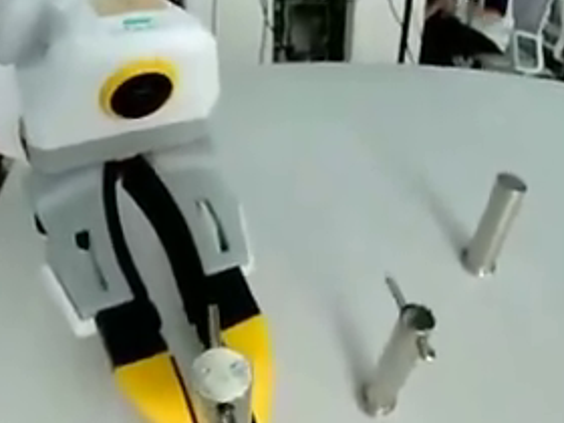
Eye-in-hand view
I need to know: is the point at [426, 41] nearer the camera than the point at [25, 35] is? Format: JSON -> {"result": false}
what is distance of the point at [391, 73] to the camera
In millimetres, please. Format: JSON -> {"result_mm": 536}
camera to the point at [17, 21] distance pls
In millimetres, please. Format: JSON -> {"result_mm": 109}
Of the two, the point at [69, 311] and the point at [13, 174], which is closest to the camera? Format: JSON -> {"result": "point at [69, 311]"}
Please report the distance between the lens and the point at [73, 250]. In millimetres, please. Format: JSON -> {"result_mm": 143}
